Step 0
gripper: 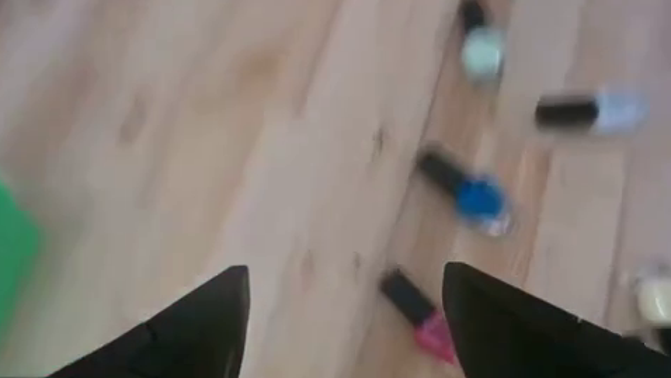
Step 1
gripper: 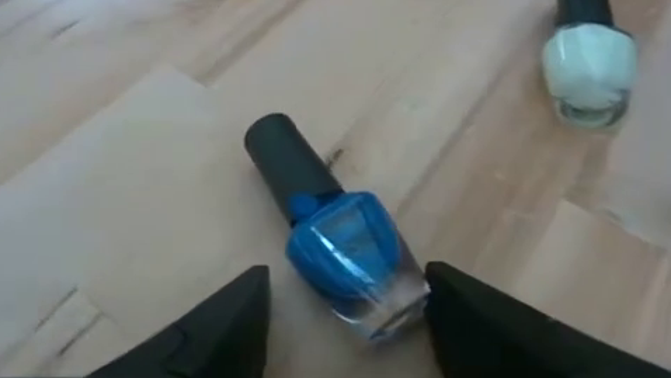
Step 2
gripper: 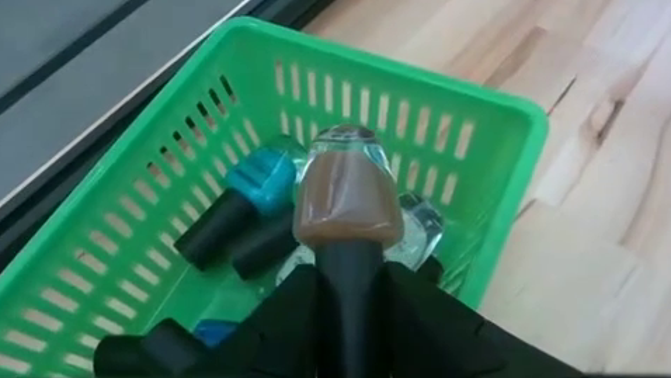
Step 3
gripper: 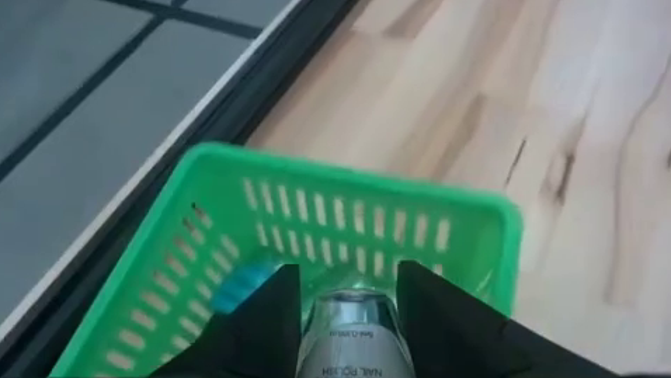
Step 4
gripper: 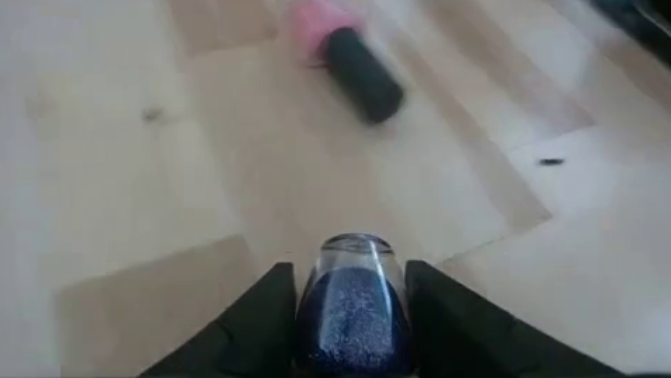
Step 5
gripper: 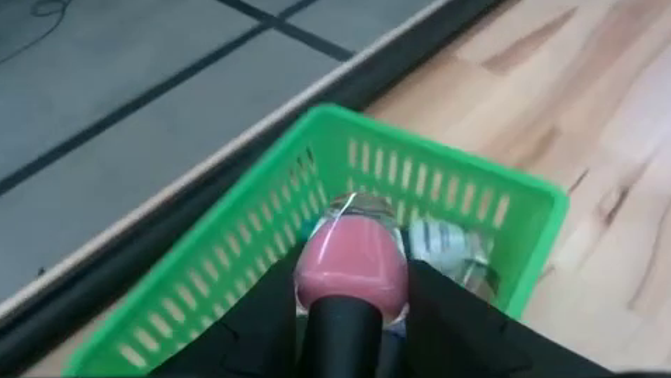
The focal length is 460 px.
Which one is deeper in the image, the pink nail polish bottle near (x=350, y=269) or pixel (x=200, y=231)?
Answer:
pixel (x=200, y=231)
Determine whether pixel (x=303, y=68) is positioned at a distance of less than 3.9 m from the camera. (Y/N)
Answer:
Y
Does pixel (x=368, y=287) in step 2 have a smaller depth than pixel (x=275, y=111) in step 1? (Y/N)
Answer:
Y
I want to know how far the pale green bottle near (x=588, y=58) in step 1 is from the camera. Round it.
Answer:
0.14 m
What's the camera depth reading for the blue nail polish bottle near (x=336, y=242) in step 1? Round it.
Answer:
0.10 m
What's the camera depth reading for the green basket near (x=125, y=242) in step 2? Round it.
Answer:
0.15 m
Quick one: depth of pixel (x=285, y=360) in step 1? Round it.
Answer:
0.11 m
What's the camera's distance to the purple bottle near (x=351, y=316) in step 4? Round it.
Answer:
0.08 m
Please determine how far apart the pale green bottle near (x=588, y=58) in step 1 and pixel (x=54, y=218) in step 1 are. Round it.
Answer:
0.17 m
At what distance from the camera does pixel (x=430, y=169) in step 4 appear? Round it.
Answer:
0.13 m
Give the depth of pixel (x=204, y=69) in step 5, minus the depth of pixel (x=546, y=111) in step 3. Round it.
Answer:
1.70 m
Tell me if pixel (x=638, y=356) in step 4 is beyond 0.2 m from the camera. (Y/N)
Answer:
N
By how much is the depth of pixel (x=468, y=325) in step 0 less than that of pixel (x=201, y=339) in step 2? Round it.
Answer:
0.05 m
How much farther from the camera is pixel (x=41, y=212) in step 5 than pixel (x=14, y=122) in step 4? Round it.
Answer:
1.31 m
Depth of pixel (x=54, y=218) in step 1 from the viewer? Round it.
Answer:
0.12 m
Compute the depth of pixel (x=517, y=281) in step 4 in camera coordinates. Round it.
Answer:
0.11 m
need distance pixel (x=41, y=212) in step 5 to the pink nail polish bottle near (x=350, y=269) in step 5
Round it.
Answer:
1.64 m
